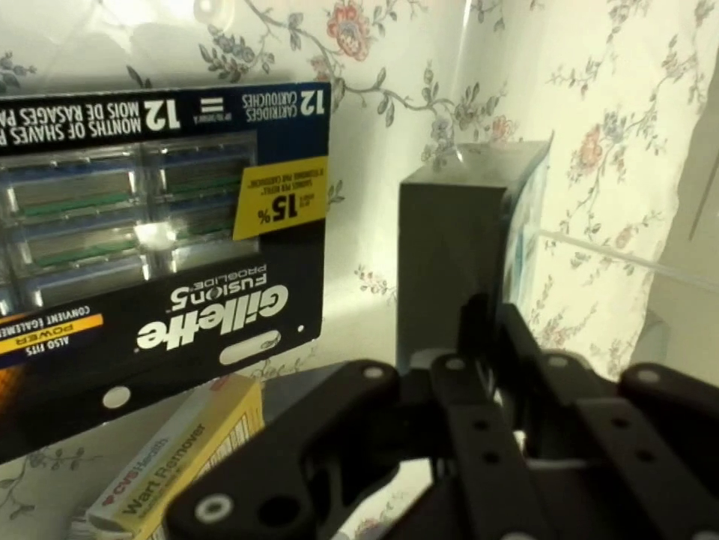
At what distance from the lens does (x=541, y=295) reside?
1.430ft

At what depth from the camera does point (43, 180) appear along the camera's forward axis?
0.569 feet

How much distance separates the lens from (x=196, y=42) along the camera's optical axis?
7.84 inches

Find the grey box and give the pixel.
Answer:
(447,247)

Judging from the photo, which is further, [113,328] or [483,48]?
[483,48]

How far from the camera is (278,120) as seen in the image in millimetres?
216

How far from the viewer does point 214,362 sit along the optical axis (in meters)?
0.249

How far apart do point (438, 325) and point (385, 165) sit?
5.64 inches

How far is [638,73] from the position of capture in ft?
1.281

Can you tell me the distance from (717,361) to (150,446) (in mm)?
1889

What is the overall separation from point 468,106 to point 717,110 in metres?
1.668

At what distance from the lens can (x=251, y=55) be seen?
213 millimetres

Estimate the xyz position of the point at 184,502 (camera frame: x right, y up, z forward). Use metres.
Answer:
(-0.027, -0.036, 0.087)

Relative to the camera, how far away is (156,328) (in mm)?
222

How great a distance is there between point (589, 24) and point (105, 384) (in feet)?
1.086

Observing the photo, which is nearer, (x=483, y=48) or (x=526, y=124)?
(x=483, y=48)

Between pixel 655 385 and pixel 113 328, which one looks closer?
pixel 655 385

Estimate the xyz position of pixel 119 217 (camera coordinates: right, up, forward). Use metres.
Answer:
(-0.082, 0.018, 0.195)
